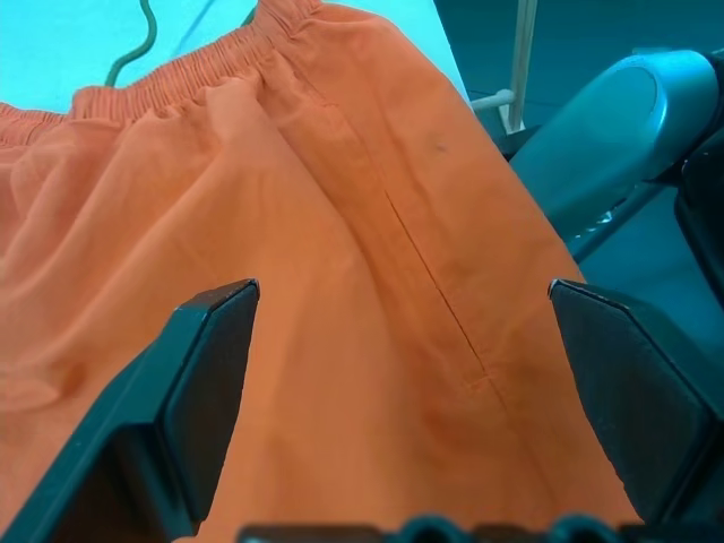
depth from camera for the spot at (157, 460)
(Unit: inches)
2.5

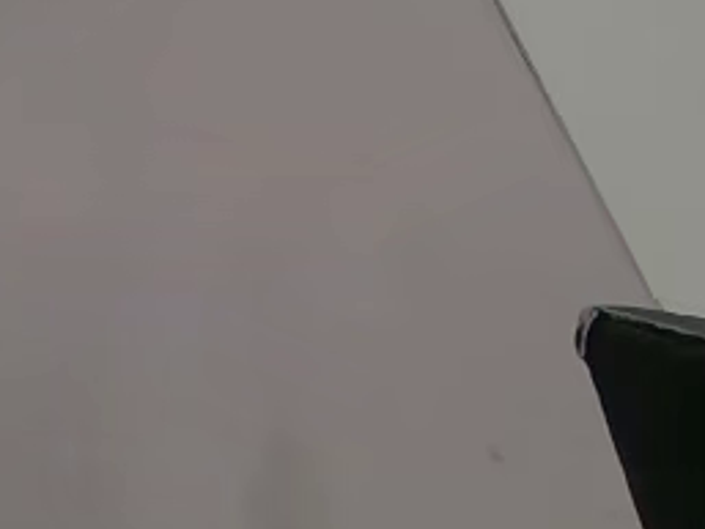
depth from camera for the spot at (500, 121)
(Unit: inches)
11.3

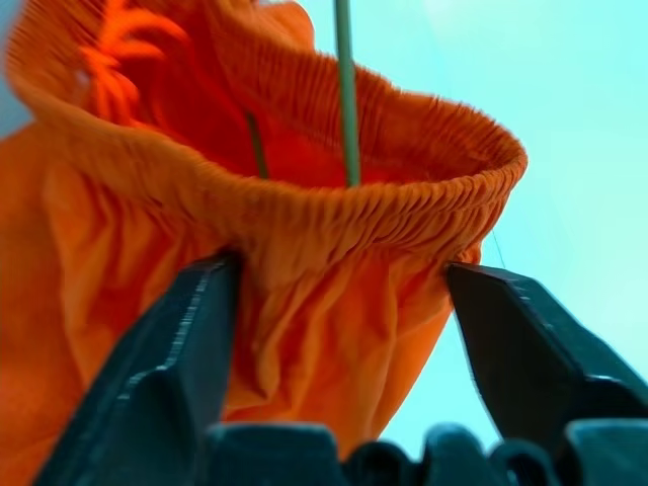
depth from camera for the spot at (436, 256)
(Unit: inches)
4.1

